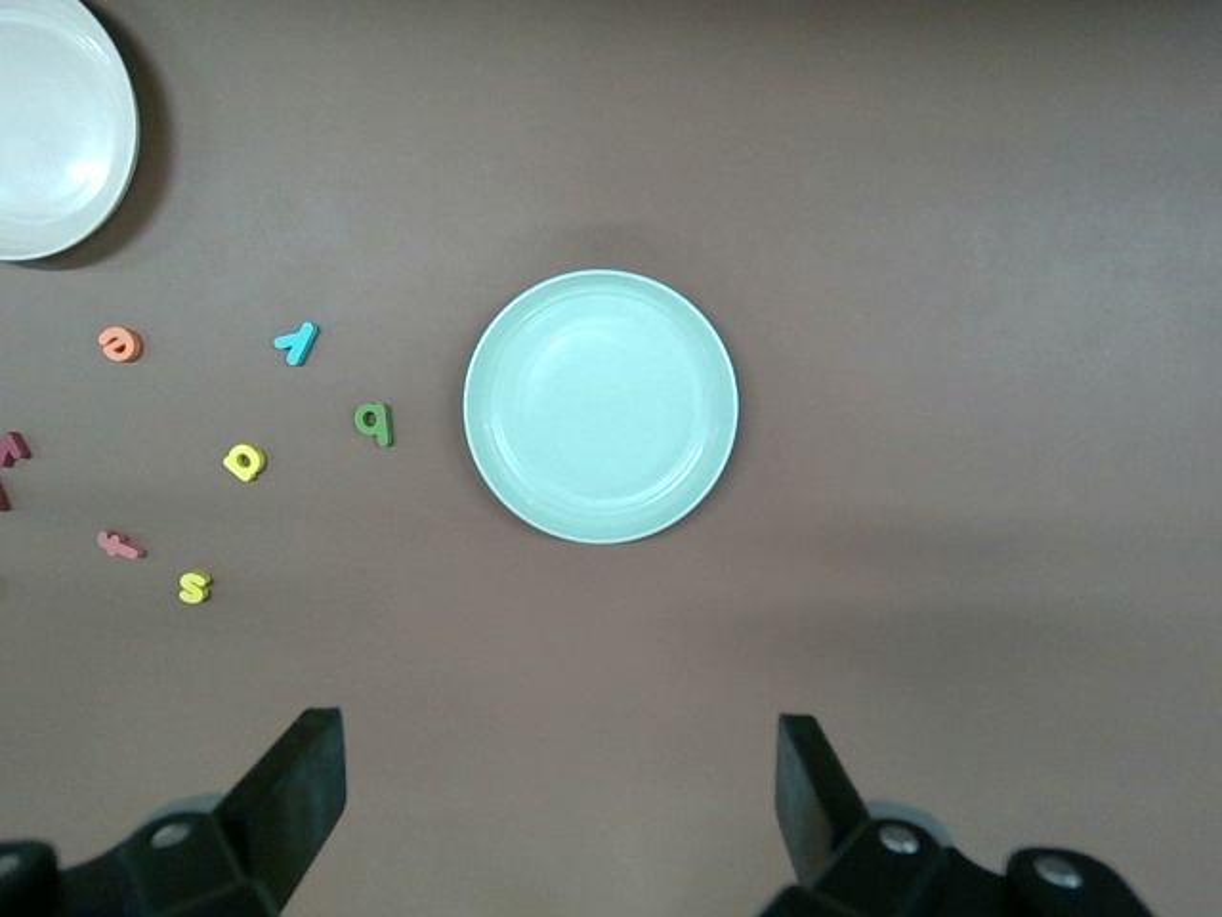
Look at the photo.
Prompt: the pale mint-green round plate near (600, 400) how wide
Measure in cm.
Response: 20.0 cm

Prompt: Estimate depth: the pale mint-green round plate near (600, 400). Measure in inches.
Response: 21.9 in

